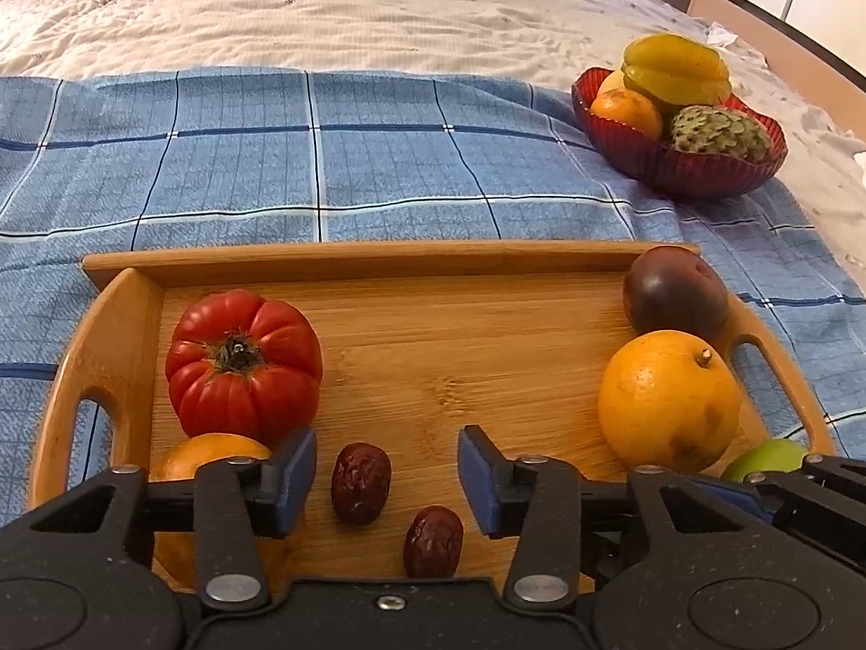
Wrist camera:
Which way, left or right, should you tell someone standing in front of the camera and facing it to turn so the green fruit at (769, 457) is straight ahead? left
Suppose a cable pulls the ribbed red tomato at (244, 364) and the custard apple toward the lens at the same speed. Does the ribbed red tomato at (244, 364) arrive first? yes
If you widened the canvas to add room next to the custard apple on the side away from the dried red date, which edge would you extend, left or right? right
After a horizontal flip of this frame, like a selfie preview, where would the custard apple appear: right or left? left
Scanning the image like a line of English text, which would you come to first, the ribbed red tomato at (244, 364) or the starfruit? the ribbed red tomato
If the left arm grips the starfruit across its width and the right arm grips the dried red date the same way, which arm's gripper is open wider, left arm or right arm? left arm
